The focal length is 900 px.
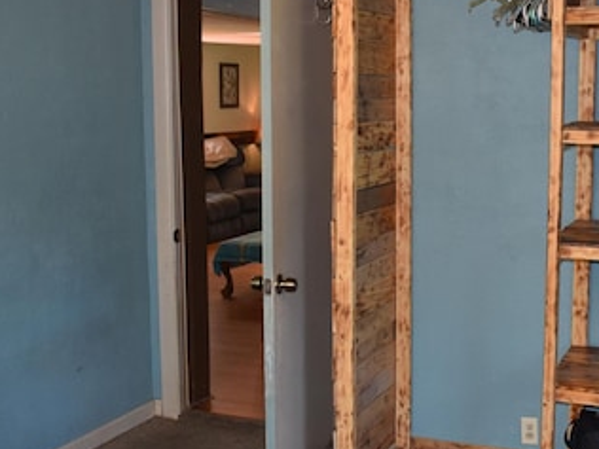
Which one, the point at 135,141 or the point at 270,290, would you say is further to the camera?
the point at 135,141

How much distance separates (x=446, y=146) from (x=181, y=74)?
4.45ft

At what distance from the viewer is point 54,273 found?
3.77 m

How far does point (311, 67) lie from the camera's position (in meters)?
3.45

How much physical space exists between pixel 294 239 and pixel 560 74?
1153 millimetres

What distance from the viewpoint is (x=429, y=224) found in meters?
3.69

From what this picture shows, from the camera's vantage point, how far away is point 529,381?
3602 mm

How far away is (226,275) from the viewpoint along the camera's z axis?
699cm

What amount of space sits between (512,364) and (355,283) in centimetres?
83

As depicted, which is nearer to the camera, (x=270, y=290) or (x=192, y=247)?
(x=270, y=290)

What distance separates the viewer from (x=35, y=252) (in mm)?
3678

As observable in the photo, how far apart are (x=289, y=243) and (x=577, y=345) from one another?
1.20m

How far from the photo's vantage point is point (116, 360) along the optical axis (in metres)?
4.16

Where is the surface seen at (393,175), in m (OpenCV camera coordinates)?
(0.38, -0.20, 3.63)

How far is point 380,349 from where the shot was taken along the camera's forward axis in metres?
3.61

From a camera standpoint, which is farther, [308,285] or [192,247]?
[192,247]

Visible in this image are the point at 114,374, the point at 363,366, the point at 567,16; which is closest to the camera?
the point at 567,16

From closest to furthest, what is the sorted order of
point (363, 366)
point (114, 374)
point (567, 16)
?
point (567, 16) < point (363, 366) < point (114, 374)

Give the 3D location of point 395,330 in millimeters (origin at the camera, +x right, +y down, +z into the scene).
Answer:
(402, 444, 3756)

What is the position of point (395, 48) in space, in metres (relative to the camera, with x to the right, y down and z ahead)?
(0.38, -0.71, 3.59)

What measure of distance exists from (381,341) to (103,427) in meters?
1.32

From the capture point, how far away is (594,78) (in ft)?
10.9

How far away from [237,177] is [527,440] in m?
6.43
